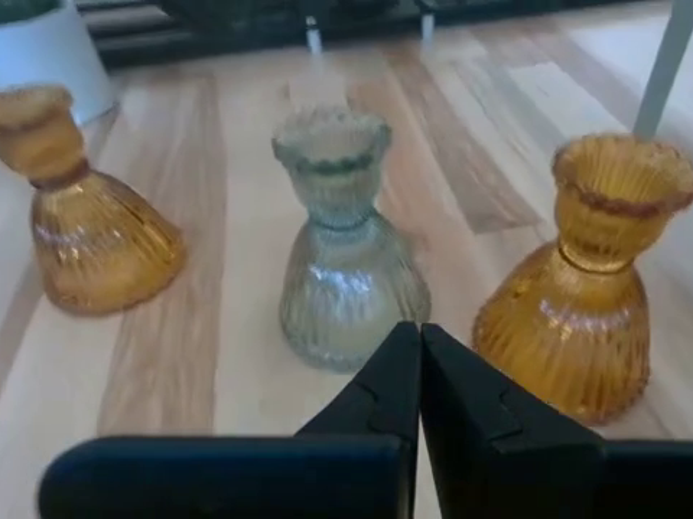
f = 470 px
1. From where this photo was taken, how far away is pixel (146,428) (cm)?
18.3
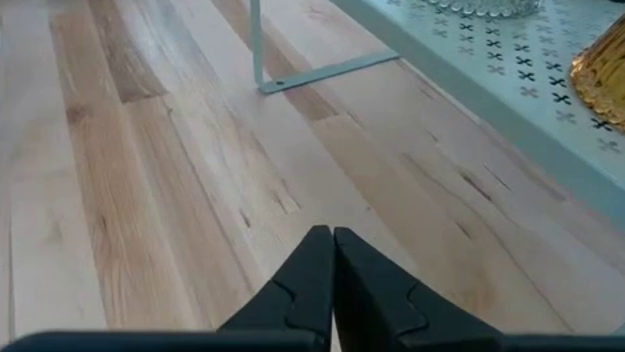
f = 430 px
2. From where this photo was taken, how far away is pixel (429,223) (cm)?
28.5
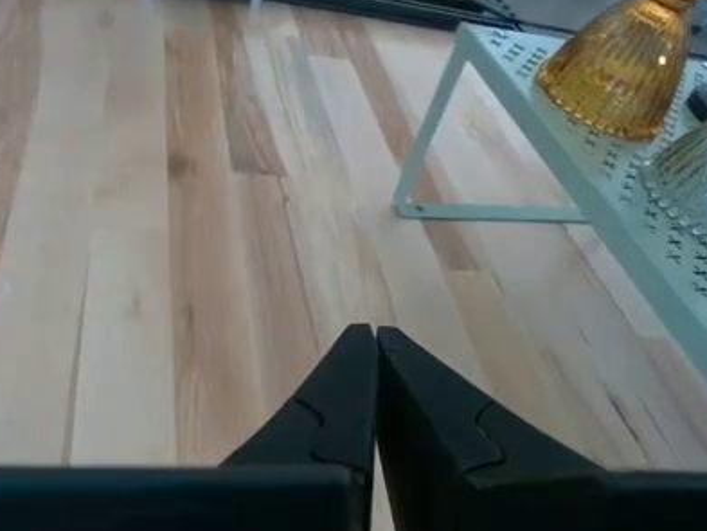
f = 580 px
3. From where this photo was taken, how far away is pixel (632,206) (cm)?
24.2
